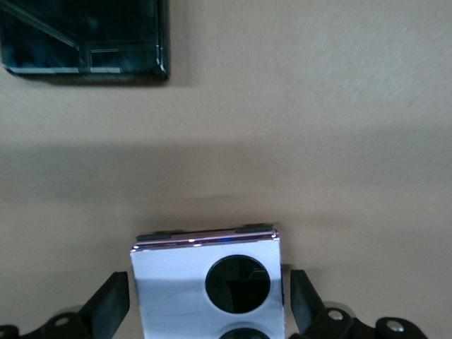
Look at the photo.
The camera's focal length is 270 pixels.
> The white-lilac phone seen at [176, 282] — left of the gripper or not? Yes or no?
yes
